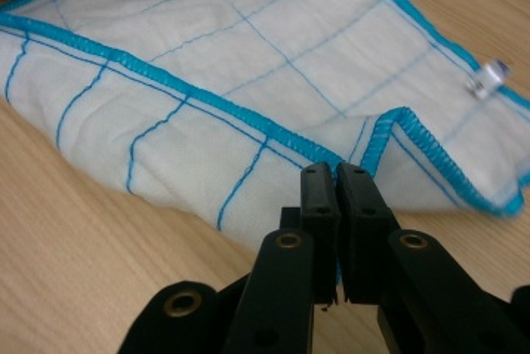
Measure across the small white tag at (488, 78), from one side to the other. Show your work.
True size ~ 1.5 cm
Opposite edges: (479, 69), (498, 88)
Apparent size = sqrt((498 - 479)**2 + (88 - 69)**2) = 27 px
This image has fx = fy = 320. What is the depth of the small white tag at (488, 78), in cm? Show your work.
Distance = focal length * true size / apparent size = 320 * 1.5 / 27 = 17.8 cm
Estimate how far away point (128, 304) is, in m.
0.133
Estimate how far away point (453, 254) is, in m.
0.147
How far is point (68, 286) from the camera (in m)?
0.135
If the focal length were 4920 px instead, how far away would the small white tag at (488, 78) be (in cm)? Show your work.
Distance = focal length * true size / apparent size = 4920 * 1.5 / 27 = 273.3 cm
